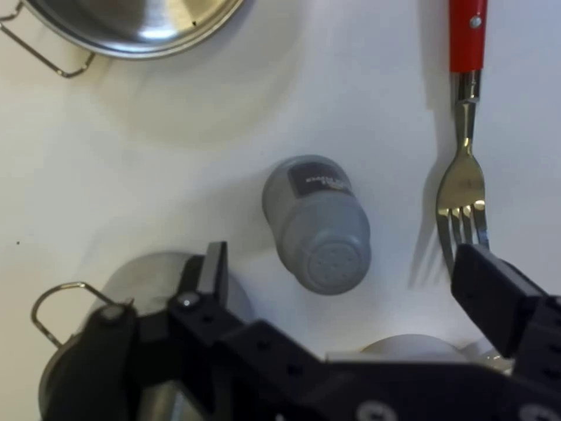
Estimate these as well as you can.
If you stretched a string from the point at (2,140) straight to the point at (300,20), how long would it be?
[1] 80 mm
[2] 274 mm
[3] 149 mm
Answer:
3
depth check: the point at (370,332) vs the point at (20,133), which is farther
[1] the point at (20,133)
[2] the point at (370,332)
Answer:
2
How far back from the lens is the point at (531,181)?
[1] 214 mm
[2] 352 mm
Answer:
1
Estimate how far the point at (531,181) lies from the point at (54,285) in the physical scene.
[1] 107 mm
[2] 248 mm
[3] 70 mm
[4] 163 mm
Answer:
2
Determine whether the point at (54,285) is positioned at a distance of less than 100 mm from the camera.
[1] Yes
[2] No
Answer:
2
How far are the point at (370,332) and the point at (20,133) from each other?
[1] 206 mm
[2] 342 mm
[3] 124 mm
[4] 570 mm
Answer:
1
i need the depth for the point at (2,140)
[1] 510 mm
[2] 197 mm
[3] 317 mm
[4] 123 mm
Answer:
2
